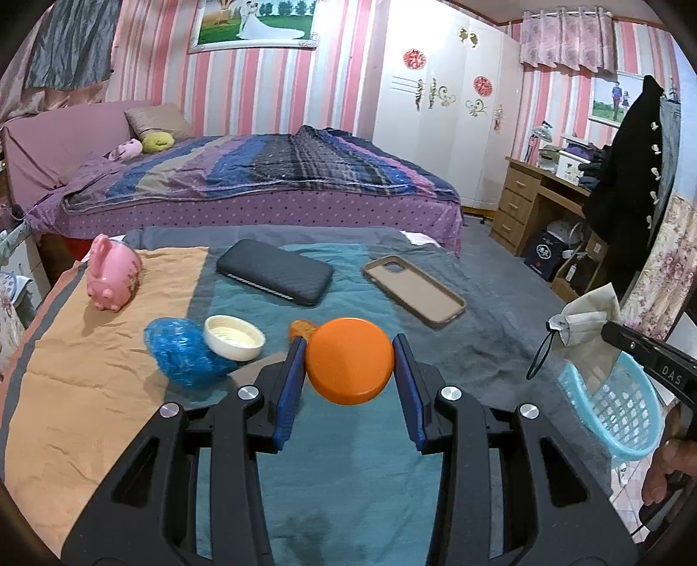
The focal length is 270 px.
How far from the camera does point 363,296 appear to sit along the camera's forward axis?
1.131ft

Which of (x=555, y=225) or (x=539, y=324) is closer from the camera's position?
(x=539, y=324)

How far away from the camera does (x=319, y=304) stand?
0.327 m

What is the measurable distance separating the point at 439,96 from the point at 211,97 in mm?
2190

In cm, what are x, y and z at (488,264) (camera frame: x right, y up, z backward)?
(95.2, 8.3, -165.1)

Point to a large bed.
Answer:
(261, 183)

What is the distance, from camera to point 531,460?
43 millimetres

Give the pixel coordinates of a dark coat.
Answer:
[627,183]

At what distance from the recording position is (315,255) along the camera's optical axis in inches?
15.73

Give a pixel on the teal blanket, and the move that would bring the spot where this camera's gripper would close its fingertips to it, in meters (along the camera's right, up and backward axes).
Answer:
[349,457], offset (0.001, -0.104, -0.043)

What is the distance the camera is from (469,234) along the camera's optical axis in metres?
2.099

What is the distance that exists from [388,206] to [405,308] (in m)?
0.672

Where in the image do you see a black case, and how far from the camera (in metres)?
(275, 278), 0.333 metres

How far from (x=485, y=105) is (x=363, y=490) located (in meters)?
2.904

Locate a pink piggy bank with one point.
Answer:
[114,278]

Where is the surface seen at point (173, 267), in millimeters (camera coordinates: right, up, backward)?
(-252, 14, -329)

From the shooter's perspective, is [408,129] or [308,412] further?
[408,129]

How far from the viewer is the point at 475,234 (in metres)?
2.119

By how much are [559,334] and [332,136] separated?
237.3 centimetres

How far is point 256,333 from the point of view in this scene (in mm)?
262

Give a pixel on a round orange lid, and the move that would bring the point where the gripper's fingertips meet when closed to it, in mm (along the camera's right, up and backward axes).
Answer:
[350,360], offset (1, 1, 26)

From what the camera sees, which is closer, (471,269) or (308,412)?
(308,412)

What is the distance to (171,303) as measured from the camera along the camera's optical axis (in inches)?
11.05
